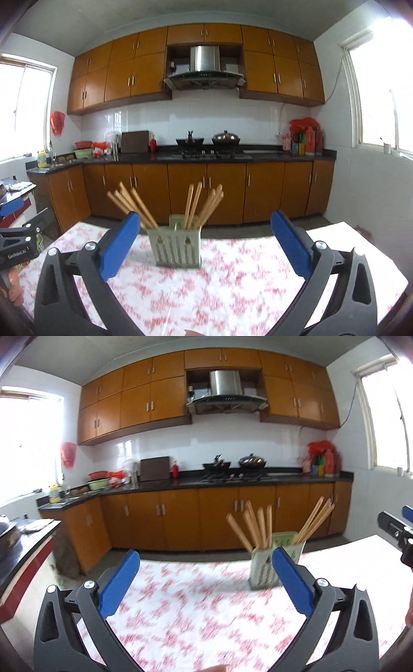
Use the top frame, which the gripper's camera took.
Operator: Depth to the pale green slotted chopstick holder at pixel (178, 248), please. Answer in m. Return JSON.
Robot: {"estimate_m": 0.37}
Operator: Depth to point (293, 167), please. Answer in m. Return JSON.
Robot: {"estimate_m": 1.50}
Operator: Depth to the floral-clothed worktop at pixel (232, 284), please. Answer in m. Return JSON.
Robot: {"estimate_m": 0.32}
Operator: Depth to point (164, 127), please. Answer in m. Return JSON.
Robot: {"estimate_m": 2.02}
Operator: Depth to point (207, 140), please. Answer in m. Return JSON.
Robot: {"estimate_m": 2.05}
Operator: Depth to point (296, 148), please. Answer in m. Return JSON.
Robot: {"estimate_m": 1.85}
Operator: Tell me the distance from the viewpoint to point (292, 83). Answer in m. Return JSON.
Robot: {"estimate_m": 1.52}
